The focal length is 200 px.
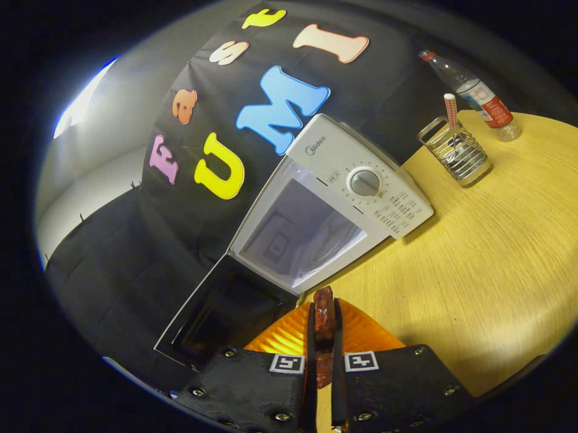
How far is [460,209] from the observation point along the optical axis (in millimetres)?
200

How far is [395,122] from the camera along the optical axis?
1.556 feet

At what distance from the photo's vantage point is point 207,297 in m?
0.36

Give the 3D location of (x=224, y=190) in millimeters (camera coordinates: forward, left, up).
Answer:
(933, 323, 147)

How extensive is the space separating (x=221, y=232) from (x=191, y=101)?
33.59 inches

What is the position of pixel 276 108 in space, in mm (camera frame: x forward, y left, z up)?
(637, 69, 461)

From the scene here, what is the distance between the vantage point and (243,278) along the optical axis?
1.514 ft

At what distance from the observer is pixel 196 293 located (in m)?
0.34

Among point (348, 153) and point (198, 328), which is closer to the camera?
point (348, 153)

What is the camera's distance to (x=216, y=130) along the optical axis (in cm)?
79.6

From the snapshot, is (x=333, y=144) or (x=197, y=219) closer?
(x=333, y=144)

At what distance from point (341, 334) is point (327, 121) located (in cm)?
24.0

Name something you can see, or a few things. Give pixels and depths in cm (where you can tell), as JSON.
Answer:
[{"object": "reddish food", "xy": [324, 313]}, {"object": "orange plate", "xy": [289, 337], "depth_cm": 8.8}, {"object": "open microwave", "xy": [301, 231]}]

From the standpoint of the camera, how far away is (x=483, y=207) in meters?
0.16

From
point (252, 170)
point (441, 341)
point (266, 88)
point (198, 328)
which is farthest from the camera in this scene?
point (252, 170)

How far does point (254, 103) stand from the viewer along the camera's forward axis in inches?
26.02

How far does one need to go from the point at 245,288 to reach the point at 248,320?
92 millimetres

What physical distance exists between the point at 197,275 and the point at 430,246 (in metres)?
1.19
